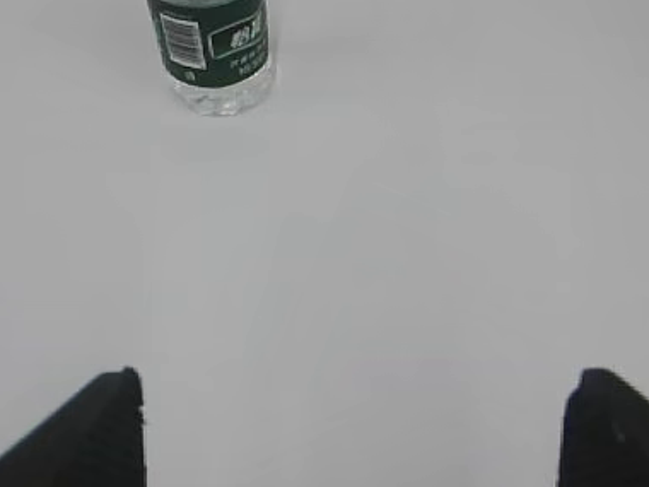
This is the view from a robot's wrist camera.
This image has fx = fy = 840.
Straight-line distance, the spot at pixel x=562, y=359 to the spot at pixel x=470, y=137 (meters)? approx. 0.138 metres
Please report the distance between the lens and the spot at pixel x=48, y=7. Report lengths in meters. approx. 0.508 metres
How distant is the spot at pixel x=130, y=224 from the spot at pixel x=627, y=238 (meters)? approx. 0.241 metres
What depth would a depth sensor at the camera report for the spot at pixel x=407, y=45 (meters)? approx. 0.491 metres
Please report the distance between the lens and the spot at pixel x=130, y=224. Report lengths in meters. approx. 0.411 metres
